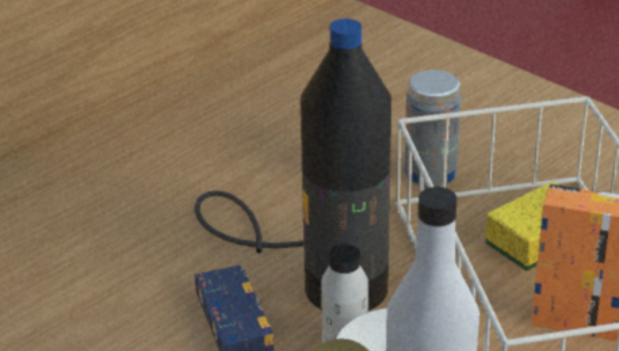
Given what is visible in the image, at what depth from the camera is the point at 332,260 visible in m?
1.30

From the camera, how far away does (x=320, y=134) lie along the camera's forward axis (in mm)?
1286

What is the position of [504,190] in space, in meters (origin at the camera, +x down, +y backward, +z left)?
(0.017, -1.574, -0.226)

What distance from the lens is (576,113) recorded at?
1.72 metres

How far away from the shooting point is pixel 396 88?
177.5 centimetres

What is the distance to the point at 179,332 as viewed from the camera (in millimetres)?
1384

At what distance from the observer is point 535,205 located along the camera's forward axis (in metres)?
1.48

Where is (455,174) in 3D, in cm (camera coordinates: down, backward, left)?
(-0.2, -159.2, -17.1)

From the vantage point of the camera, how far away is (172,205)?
1568 mm

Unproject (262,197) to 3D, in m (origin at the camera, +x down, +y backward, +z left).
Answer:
(0.025, -1.578, 0.055)

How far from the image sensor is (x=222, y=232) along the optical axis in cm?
152.3

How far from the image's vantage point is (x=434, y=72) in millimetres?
1553
